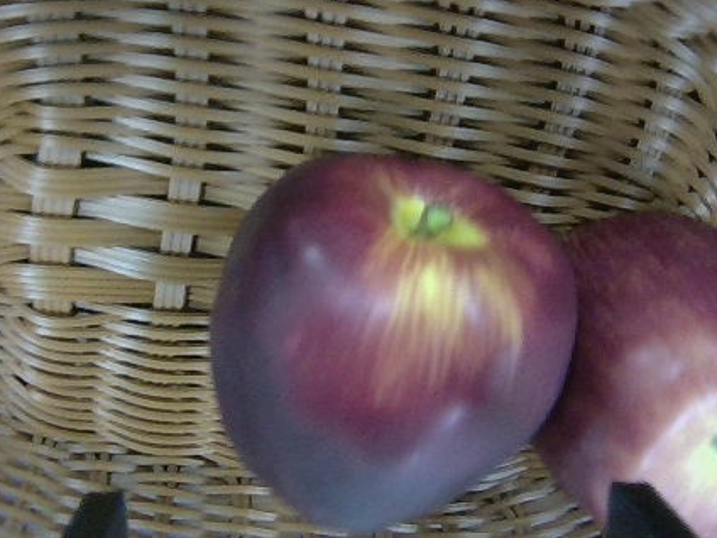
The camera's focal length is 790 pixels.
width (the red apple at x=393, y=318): 7.8 cm.
